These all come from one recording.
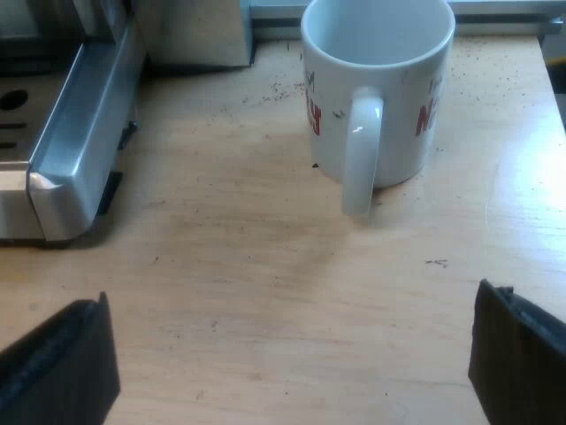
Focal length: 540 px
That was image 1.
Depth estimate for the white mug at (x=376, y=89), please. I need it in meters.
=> roughly 0.275m
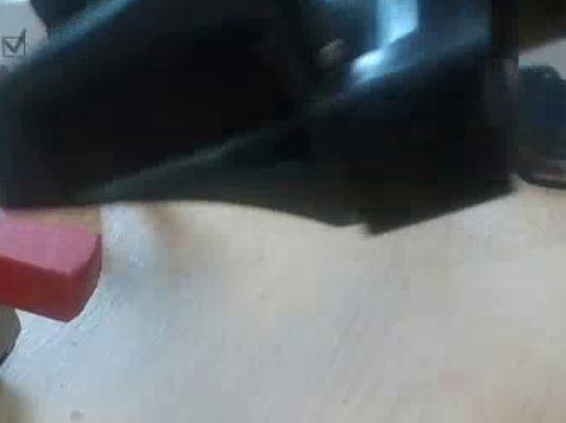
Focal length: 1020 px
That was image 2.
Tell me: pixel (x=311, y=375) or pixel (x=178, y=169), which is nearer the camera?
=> pixel (x=178, y=169)
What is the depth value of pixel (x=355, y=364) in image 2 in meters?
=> roughly 0.449m
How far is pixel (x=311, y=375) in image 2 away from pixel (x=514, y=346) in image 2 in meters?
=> roughly 0.097m
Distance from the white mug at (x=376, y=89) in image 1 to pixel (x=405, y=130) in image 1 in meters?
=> roughly 0.040m
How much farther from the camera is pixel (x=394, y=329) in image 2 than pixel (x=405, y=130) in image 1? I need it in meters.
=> 0.167m
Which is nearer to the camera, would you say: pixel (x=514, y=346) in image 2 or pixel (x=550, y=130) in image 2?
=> pixel (x=514, y=346) in image 2
